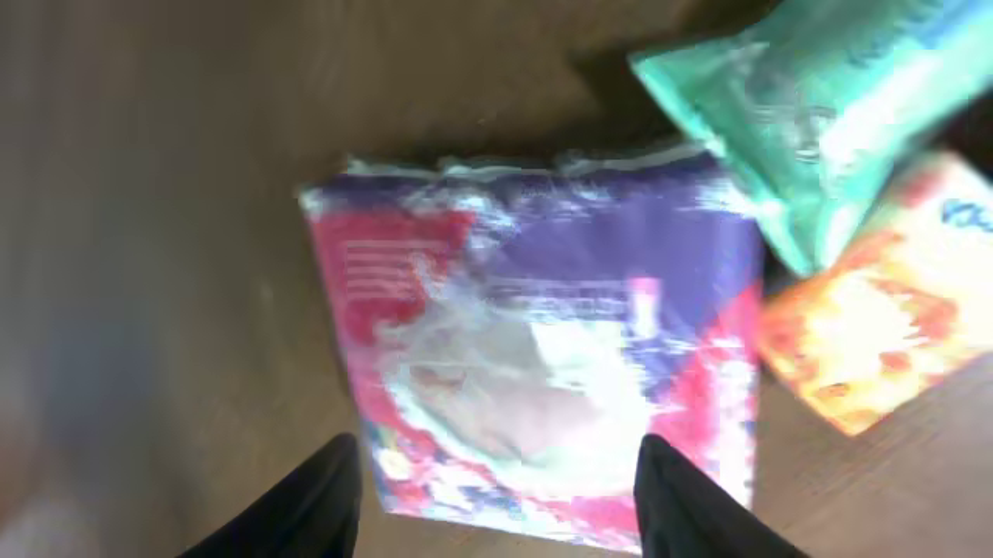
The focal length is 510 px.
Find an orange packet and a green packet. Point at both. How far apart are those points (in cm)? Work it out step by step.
Orange packet: pixel (869, 324), depth: about 13.4 cm
Green packet: pixel (821, 107), depth: about 11.7 cm
Offset in the image plane: about 5.8 cm
Depth offset = 13.4 - 11.7 = 1.7 cm
Straight-line distance = sqrt(offset in the image plane^2 + depth offset^2) = sqrt(5.8^2 + 1.7^2) = 6.0 cm
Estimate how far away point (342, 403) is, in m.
0.246
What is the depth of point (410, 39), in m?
0.189
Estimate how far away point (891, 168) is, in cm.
12.2
